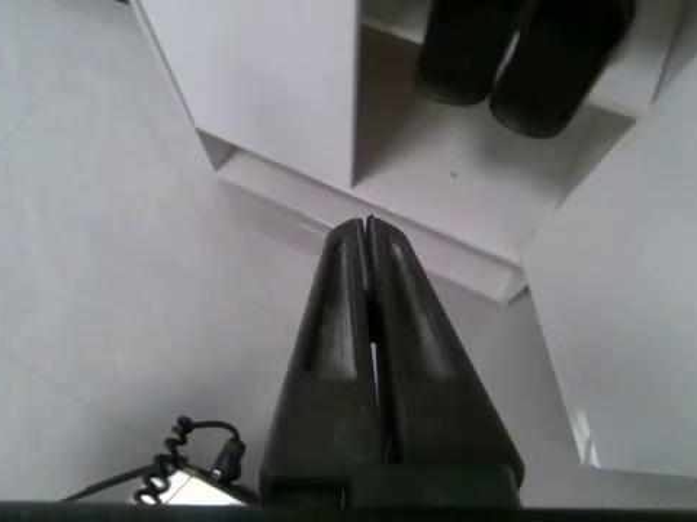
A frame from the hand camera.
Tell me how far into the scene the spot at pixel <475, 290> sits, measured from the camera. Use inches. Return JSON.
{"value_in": 30.7}
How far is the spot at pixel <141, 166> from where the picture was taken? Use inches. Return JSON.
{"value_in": 34.6}
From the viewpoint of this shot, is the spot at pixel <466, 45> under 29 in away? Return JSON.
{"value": true}
